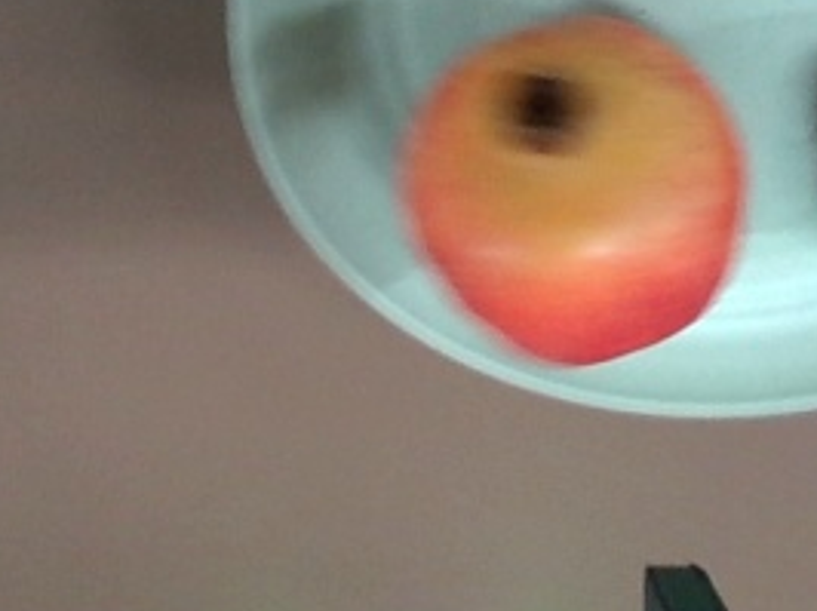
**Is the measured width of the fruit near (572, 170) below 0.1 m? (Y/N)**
Y.

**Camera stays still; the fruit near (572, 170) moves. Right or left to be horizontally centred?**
Left.

